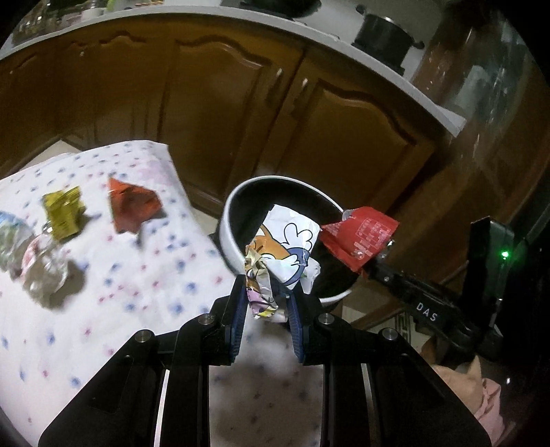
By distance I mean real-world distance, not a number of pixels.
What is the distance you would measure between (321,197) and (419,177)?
0.485 m

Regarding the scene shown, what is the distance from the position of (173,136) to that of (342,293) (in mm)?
703

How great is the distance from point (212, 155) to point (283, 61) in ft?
1.233

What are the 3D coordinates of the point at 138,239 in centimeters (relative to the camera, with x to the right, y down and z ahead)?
(-13.6, 1.3, 19.8)

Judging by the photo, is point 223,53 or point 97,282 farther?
point 223,53

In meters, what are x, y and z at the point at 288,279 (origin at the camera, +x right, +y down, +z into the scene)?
(0.011, 0.026, 0.103)

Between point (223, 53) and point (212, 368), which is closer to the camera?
point (212, 368)

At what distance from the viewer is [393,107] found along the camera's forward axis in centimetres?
41.0

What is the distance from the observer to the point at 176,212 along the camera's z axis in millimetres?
237

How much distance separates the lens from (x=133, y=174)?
9.83 inches

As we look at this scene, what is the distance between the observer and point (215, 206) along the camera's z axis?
2.666 feet

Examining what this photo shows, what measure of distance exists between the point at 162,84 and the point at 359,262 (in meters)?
0.727

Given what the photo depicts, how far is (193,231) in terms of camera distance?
0.229m

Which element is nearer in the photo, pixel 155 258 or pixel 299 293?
pixel 299 293

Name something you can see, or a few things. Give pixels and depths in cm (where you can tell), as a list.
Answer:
- dotted tablecloth [120, 292]: 15.7 cm
- crumpled white cartoon wrapper [282, 248]: 11.1 cm
- white-rimmed black bin [241, 196]: 27.6 cm
- yellow wrapper [64, 211]
- orange wrapper [132, 206]: 19.1 cm

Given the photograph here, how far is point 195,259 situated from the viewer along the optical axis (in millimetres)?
206

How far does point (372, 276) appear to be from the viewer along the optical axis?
18.1cm

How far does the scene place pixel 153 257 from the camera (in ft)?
0.630
